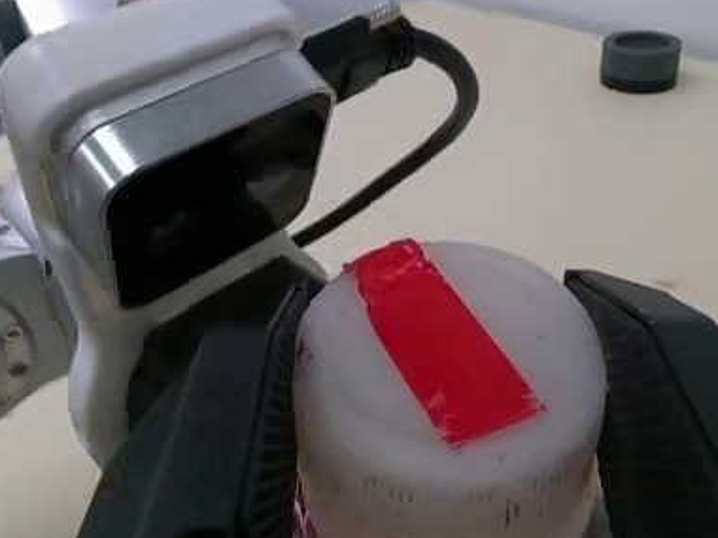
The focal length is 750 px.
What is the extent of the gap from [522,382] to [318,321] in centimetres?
2.6

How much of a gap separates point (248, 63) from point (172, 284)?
5.0 centimetres

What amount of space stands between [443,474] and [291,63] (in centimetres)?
7.5

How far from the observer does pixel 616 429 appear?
84 millimetres

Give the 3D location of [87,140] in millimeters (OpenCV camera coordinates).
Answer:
(-42, -20, 115)

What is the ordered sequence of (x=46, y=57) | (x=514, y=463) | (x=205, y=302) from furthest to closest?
(x=205, y=302)
(x=46, y=57)
(x=514, y=463)

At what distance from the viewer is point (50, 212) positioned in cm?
13.0

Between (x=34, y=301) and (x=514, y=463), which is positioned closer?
(x=514, y=463)

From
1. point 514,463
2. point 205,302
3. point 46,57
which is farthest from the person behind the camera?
point 205,302

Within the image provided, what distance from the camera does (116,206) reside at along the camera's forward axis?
0.116m

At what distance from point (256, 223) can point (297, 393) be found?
7.0 cm

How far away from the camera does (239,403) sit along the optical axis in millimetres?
71

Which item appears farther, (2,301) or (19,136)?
(2,301)

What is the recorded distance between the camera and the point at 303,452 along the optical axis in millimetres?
89

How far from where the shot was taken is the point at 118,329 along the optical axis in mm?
154

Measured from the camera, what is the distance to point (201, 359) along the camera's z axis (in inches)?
3.07

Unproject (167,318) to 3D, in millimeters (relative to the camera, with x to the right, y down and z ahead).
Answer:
(-41, 10, 159)

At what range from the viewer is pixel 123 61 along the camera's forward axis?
11.6cm

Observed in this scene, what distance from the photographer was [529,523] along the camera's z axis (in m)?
0.081

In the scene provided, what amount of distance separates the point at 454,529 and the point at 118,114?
0.079 m

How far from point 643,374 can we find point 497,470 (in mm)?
18

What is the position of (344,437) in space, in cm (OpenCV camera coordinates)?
(-0.2, 1.8, 8.3)

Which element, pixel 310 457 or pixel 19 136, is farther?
pixel 19 136
